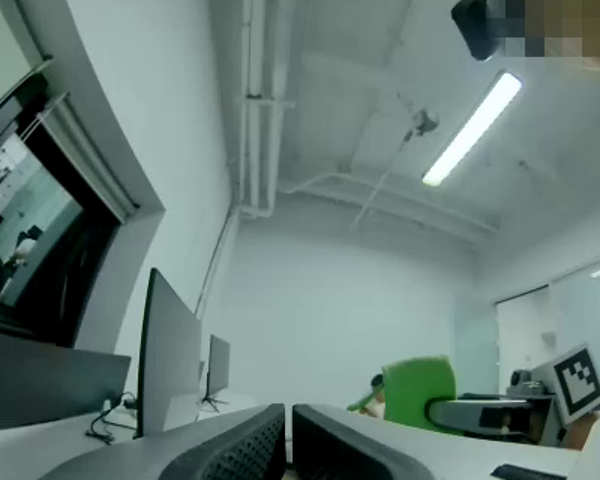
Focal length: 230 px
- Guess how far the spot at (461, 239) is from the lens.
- Roughly 357.7 centimeters
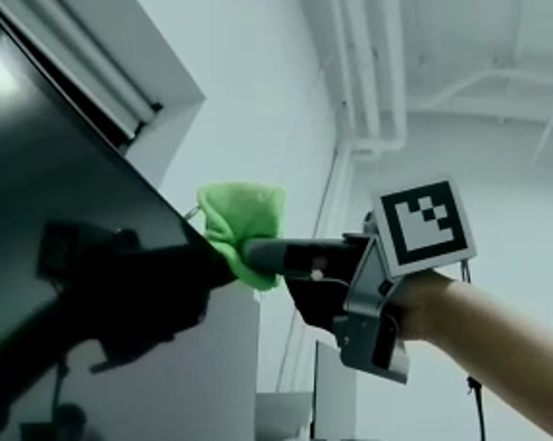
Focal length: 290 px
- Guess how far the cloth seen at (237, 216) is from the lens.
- Roughly 27.8 centimeters
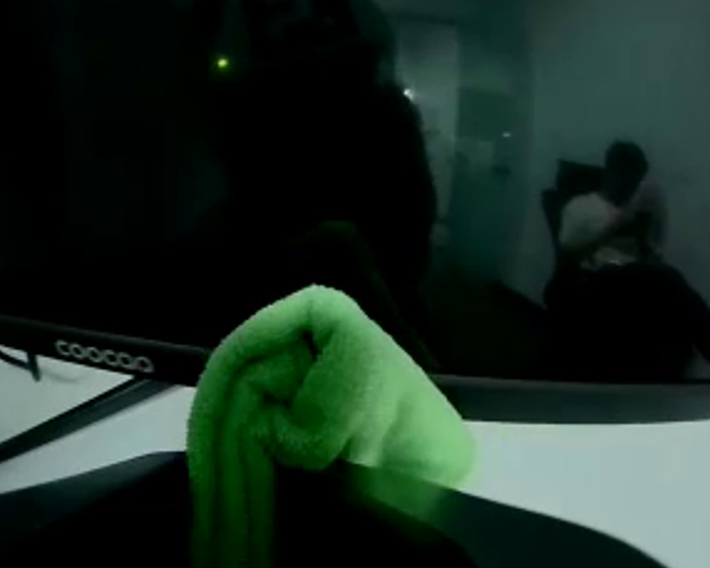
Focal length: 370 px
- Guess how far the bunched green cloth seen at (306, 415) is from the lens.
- Roughly 9.8 centimeters
